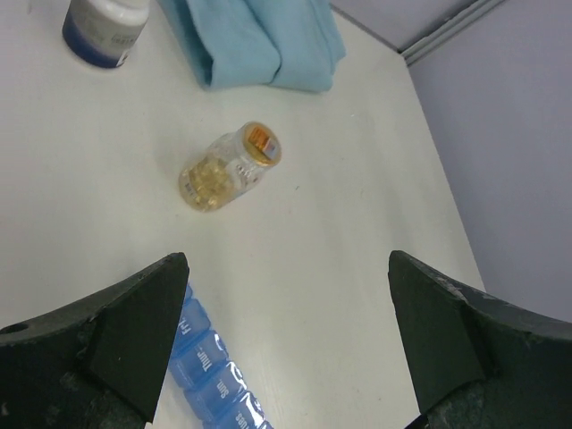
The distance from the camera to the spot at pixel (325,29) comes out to 53.1 cm.
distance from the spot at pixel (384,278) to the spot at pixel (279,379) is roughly 23.0 cm
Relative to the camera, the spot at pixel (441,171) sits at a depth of 78.8 cm.
